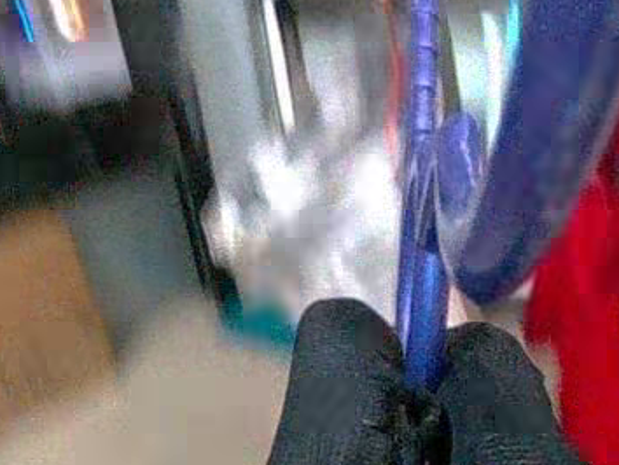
Input: Check whether the distance from the camera to pixel x=604, y=130 is below 10 cm. True or false?
Output: true
Input: Less than 4 cm between the lens and pixel x=369, y=324? True or false?
Output: false
Input: Say the depth of pixel x=518, y=464. I need it in centimetres.
Output: Pixel x=518, y=464 sits about 6.3 cm away.
Input: Pixel x=299, y=250 closer than 40 cm to the lens? True or false?
Output: false
Input: Farther one, pixel x=534, y=152 or pixel x=539, y=329?
Output: Pixel x=539, y=329 is farther.
Input: What is the depth value of pixel x=588, y=383? I need it in centimetres.
Output: The depth is 57.1 cm.
Input: How far does pixel x=369, y=324 sit from pixel x=518, y=464? I need it in centimetres.
Output: Somewhere around 2.8 cm.
